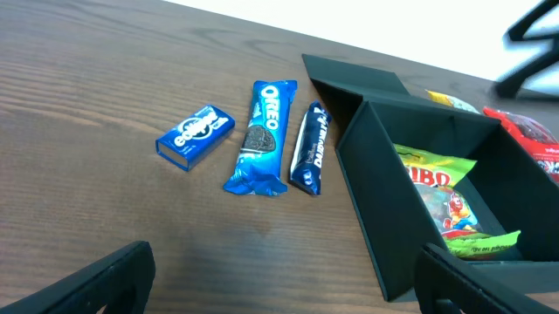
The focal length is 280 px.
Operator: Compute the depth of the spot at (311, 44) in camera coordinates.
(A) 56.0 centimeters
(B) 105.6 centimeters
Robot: (A) 56.0 centimeters
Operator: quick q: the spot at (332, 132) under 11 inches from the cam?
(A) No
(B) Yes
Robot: (A) No
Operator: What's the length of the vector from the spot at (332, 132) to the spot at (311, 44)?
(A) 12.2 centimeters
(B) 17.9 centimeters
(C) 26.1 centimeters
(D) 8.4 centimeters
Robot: (C) 26.1 centimeters
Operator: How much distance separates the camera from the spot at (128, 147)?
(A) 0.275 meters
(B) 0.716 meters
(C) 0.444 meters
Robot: (A) 0.275 meters
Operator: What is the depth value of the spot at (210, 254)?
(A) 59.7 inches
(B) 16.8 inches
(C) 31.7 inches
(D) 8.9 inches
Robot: (D) 8.9 inches
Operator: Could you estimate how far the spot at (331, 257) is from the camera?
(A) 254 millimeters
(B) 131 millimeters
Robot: (A) 254 millimeters
